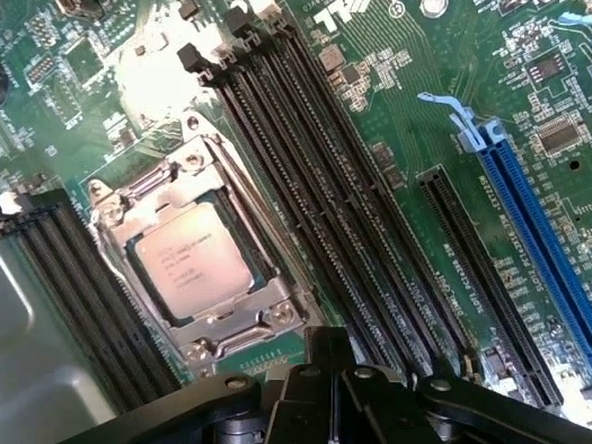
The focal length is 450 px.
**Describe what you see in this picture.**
A dark gripper is over a green circuit board that has a processor in a metal frame, rows of black slots on both sides of it, and a blue slot off to the right.

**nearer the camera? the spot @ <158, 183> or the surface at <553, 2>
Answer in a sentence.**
Of the spot @ <158, 183> and the surface at <553, 2>, the one in front from the camera's view is the surface at <553, 2>.

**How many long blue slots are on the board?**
One

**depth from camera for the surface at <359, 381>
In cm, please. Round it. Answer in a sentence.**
The camera is separated from the surface at <359, 381> by 11 cm.

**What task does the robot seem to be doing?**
It seems to be working on a computer's circuit board, perhaps to fit or remove a part.

